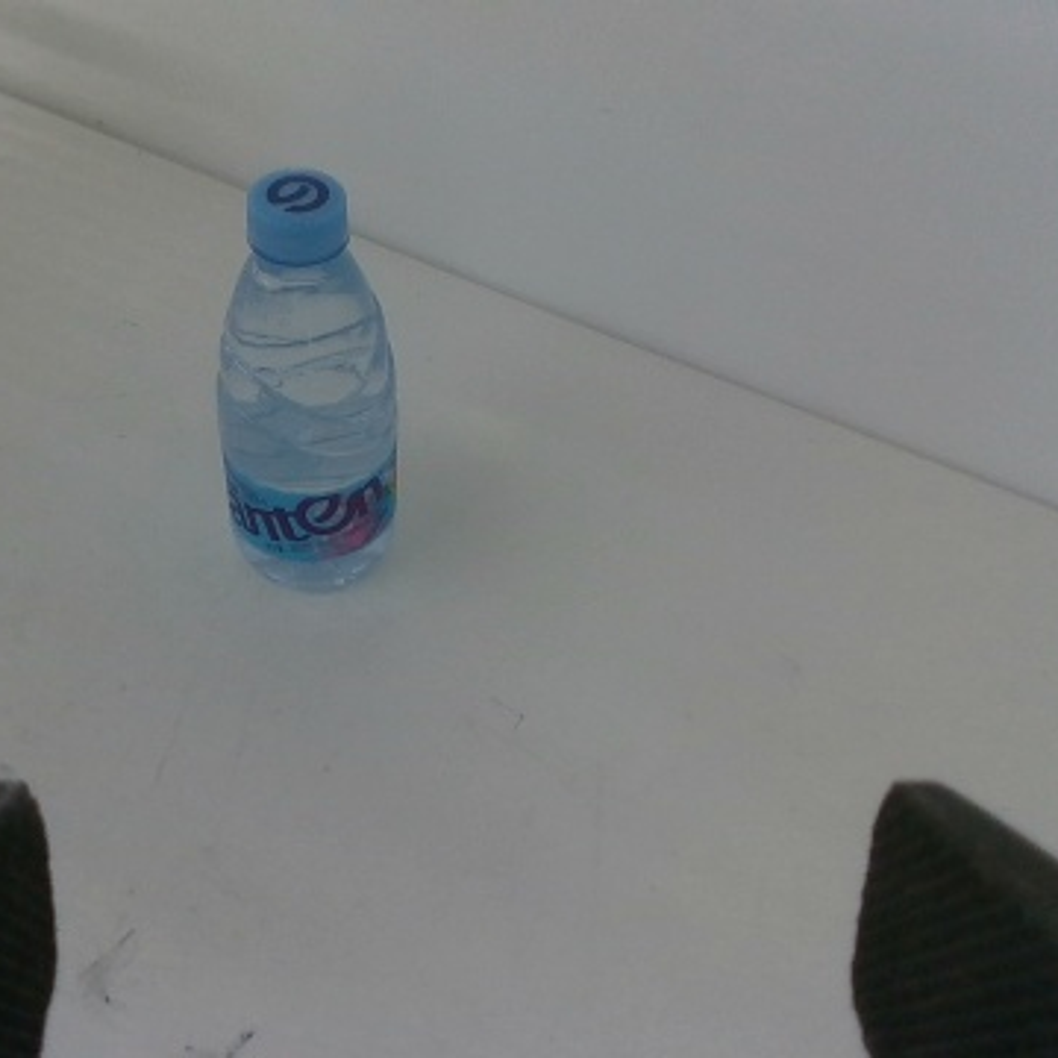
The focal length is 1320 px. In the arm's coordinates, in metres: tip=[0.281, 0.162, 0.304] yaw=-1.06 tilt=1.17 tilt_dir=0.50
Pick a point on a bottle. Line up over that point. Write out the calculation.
Bottle: at (310, 404)
Spot straight below the gripper: below the picture
Error right in the picture ≈ -0.028 m
Error up in the picture ≈ 0.290 m
Picture right, in the arm's axes = (cos(yaw), sin(yaw)) = (cos(-1.06), sin(-1.06)) = (0.489, -0.872)
Picture up, in the arm's axes = (-sin(yaw), cos(yaw)) = (0.872, 0.489)
Move = error right × picture right + error up × picture up = -0.028 × (0.489, -0.872) + 0.290 × (0.872, 0.489) = (0.239, 0.166) m
Goal = tip + move = (0.281, 0.162) + (0.239, 0.166) = (0.520, 0.328) m
Distance to move = √(0.239² + 0.166²) = 0.291 m
Lined up to begin with (within 0.02 m)? 0.291 ≥ 0.02, so no
